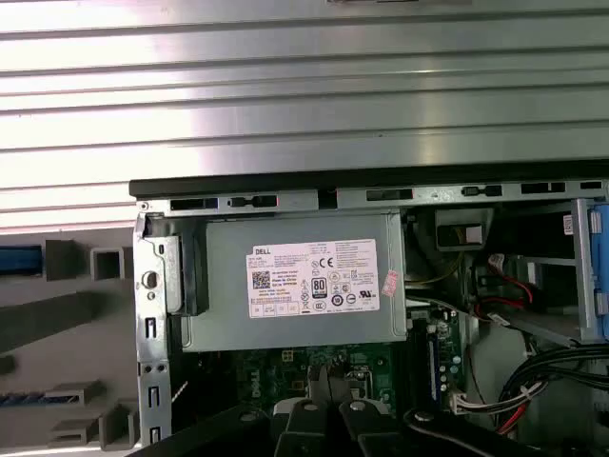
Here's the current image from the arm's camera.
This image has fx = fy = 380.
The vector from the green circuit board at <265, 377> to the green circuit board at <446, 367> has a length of 17 centimeters.
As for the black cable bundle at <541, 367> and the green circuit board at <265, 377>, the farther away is the green circuit board.
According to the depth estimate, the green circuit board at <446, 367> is 36 centimeters from the camera.
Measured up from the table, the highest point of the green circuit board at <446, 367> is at 4 centimeters.
